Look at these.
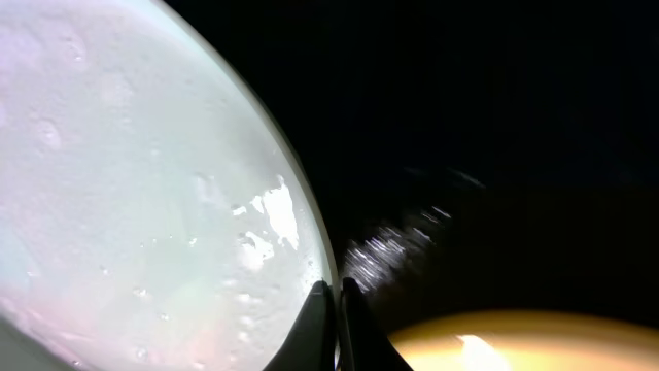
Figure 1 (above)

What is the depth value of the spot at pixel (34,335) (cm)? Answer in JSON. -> {"answer_cm": 15.5}
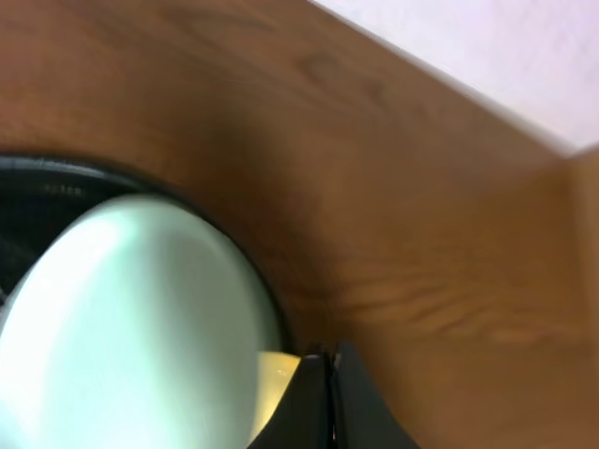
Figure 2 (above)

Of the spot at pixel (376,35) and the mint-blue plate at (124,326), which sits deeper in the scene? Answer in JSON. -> {"answer": "spot at pixel (376,35)"}
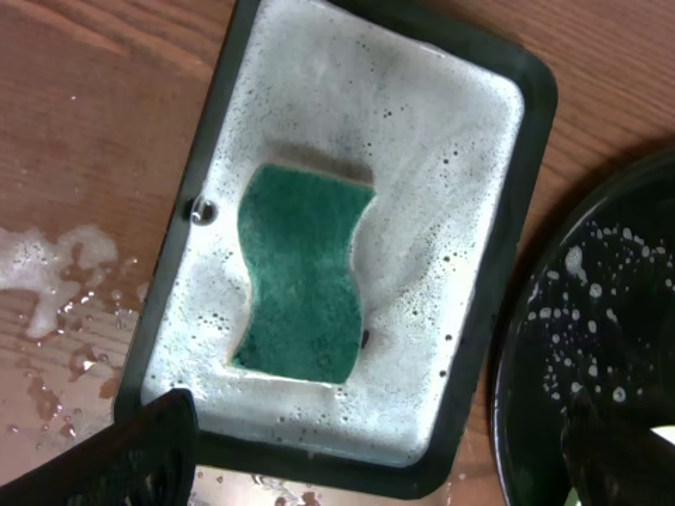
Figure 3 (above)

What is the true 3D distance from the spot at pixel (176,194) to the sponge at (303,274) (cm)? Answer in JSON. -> {"answer_cm": 8.8}
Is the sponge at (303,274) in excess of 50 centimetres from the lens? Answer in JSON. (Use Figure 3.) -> {"answer": false}
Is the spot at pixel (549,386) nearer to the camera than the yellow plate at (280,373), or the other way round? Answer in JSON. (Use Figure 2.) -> {"answer": "yellow plate at (280,373)"}
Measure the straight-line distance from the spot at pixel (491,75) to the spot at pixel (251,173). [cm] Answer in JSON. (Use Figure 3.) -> {"answer_cm": 16.0}
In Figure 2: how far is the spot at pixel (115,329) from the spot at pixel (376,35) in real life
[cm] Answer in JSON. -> {"answer_cm": 45.2}
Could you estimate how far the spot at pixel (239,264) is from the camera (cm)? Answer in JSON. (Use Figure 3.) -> {"answer_cm": 26.6}
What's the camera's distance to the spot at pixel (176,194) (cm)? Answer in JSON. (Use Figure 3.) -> {"answer_cm": 27.2}
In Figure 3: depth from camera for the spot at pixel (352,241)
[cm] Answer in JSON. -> {"answer_cm": 27.4}
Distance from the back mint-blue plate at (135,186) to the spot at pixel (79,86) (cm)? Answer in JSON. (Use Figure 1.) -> {"answer_cm": 3.8}
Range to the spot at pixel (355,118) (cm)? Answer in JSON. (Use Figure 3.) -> {"answer_cm": 27.4}
